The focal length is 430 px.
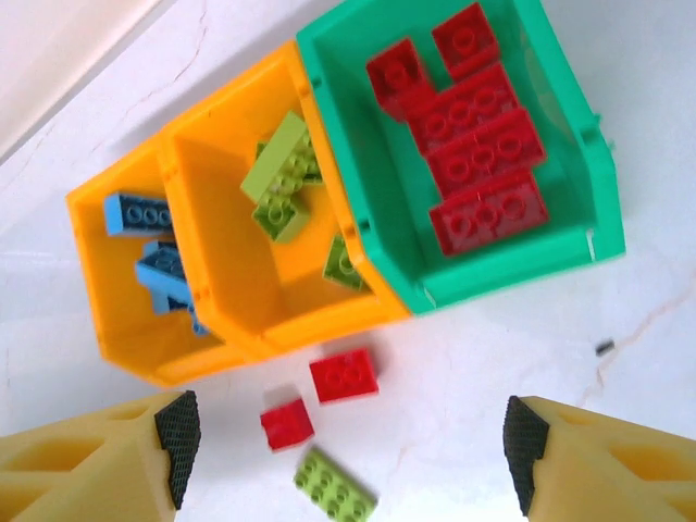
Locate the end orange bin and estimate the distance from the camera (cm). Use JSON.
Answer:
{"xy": [121, 299], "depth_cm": 35.6}

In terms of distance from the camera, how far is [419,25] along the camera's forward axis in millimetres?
255

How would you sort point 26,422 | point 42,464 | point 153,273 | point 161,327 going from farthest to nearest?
point 26,422 → point 161,327 → point 153,273 → point 42,464

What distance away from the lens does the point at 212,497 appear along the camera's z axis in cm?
39.0

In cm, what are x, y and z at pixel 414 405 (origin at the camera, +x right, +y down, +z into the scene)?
(4.9, 10.2, 30.3)

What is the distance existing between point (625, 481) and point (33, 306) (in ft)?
2.04

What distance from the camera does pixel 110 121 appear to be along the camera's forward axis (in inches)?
17.57

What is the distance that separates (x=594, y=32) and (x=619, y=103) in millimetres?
46

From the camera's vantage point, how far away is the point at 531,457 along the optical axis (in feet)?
0.27

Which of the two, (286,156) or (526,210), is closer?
(526,210)

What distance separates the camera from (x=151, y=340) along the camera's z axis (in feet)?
1.21

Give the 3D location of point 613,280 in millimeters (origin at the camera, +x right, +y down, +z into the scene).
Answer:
(157, 11, 248)

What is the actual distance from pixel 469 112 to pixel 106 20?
39.0cm

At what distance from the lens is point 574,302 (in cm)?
25.7

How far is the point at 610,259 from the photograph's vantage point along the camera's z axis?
224mm

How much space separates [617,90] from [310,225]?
0.713ft

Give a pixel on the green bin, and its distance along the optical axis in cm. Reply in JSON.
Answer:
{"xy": [511, 275], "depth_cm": 24.0}

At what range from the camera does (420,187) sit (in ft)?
0.96

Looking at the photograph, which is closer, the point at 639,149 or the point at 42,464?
the point at 42,464
